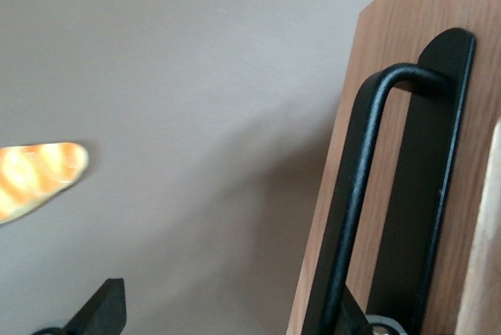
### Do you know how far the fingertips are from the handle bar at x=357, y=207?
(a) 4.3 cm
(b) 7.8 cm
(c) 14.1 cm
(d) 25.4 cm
b

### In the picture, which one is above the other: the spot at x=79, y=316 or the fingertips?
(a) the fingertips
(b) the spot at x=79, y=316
a

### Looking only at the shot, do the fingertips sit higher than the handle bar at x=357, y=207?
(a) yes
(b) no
b

